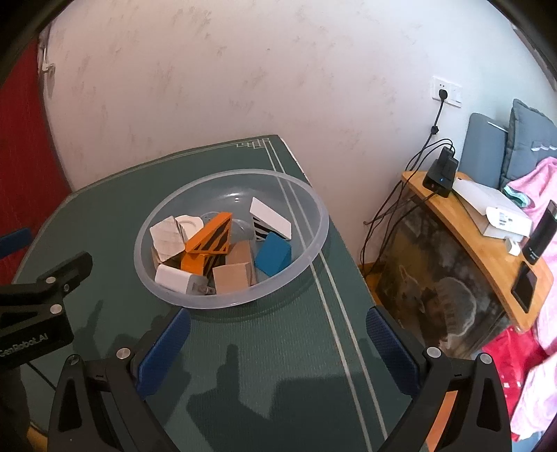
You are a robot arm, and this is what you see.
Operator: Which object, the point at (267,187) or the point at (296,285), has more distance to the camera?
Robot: point at (267,187)
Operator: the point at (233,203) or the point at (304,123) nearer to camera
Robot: point at (233,203)
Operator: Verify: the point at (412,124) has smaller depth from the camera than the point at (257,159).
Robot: no
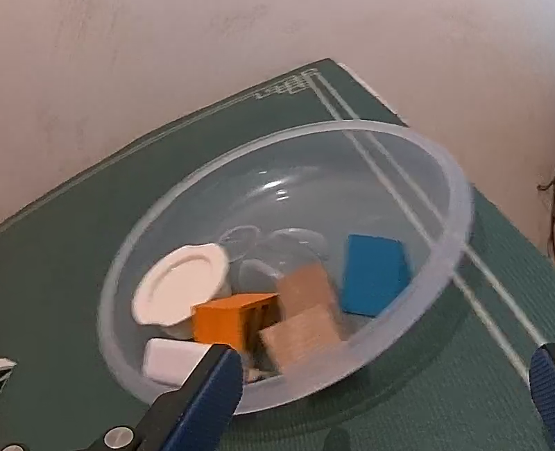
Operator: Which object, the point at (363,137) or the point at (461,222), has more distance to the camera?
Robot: point at (363,137)
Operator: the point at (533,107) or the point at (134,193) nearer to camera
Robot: point at (134,193)
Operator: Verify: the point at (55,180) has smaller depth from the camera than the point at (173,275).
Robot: no
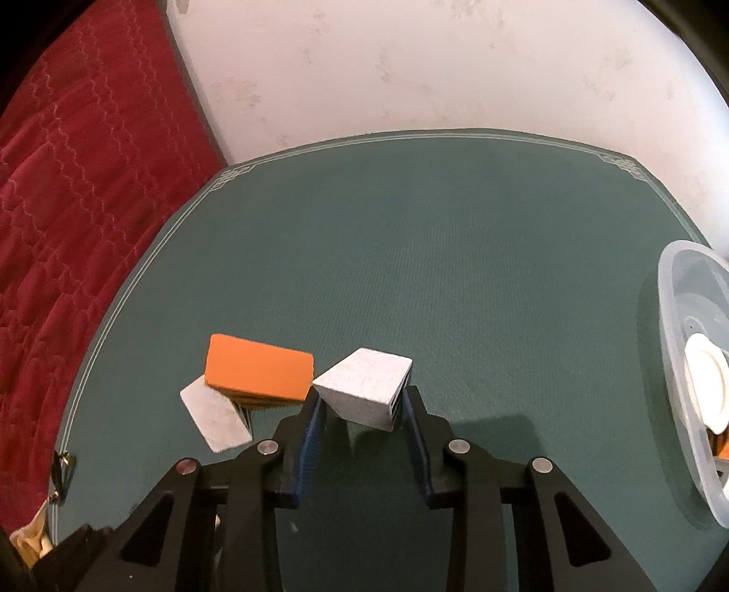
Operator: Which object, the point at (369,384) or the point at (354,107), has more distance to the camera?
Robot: point at (354,107)
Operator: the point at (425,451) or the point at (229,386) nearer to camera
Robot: point at (425,451)
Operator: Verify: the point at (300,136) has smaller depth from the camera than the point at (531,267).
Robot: no
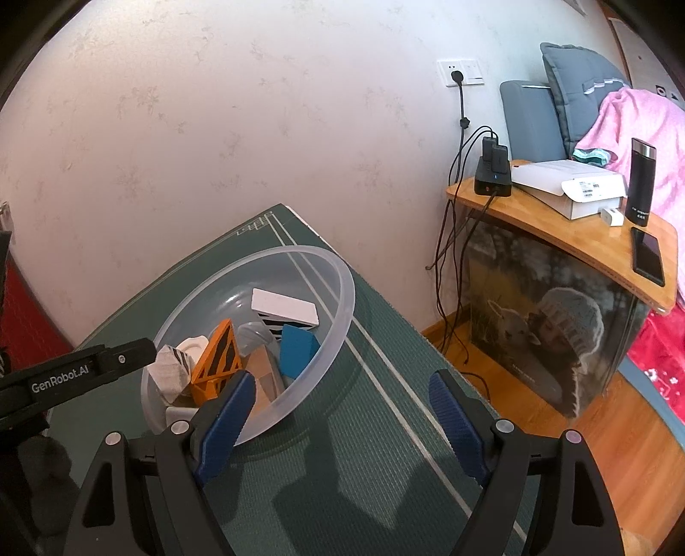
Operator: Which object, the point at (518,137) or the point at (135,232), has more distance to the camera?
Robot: point at (518,137)
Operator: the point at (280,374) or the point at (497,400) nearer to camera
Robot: point at (280,374)
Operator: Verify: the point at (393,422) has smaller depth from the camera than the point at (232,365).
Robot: yes
